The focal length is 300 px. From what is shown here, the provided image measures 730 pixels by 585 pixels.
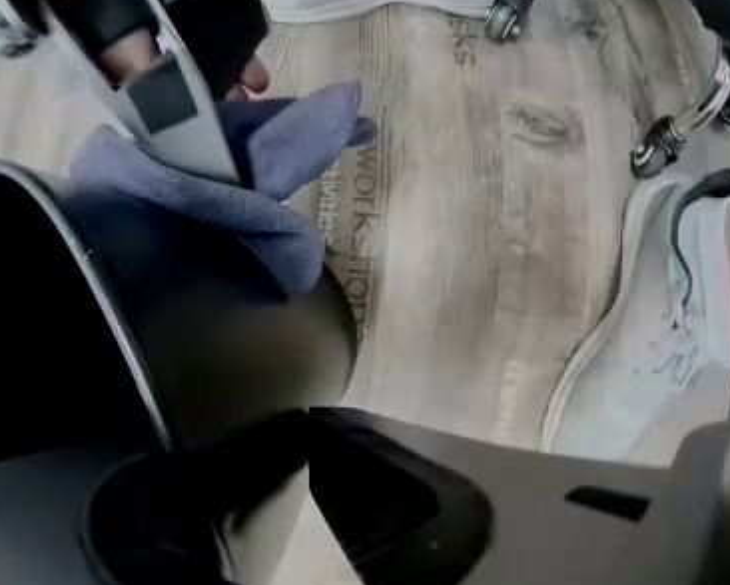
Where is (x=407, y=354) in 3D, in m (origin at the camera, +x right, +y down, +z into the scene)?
(0.041, 0.059, 0.294)

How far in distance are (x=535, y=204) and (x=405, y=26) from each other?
233 millimetres

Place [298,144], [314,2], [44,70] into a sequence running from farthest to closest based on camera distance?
[44,70] > [314,2] > [298,144]

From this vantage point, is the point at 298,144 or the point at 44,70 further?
the point at 44,70

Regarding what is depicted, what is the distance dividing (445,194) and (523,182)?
7.9cm

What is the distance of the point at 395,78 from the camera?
0.902ft

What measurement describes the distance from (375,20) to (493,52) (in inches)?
5.27

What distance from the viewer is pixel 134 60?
0.196 feet

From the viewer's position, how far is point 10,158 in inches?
11.80

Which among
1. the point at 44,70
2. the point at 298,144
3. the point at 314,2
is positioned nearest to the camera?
the point at 298,144

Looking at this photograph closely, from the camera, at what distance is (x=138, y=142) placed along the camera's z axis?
79 mm

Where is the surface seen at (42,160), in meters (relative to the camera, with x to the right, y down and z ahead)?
(-0.541, -0.224, 0.297)

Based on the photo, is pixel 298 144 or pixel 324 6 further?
pixel 324 6

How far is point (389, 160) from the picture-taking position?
282 mm

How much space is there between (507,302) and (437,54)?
0.851 ft

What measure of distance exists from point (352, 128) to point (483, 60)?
24.0 cm

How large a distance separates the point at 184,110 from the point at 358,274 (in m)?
0.22

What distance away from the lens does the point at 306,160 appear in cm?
13.7

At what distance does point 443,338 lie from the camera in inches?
11.47

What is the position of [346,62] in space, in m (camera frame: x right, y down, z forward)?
(-0.008, -0.246, 0.275)

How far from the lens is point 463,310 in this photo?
0.947 feet

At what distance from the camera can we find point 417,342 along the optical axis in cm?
29.2
